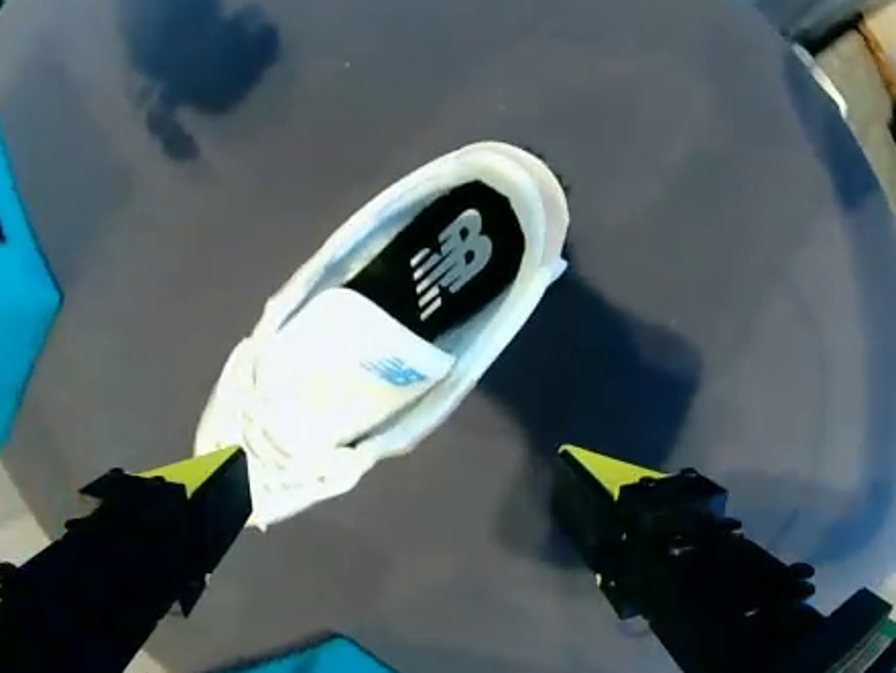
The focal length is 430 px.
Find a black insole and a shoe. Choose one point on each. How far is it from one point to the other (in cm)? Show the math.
Black insole: at (452, 261), depth: about 22.5 cm
Shoe: at (378, 336), depth: about 16.5 cm
Difference in the image plane: about 4.8 cm
Depth difference = 22.5 - 16.5 = 6.0 cm
Distance = sqrt(difference in the image plane^2 + depth difference^2) = sqrt(4.8^2 + 6.0^2) = 7.7 cm
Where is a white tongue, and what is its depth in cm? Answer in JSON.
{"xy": [342, 366], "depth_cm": 17.5}
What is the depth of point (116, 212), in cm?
30.9
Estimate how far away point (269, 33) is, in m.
0.284
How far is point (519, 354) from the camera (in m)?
0.260
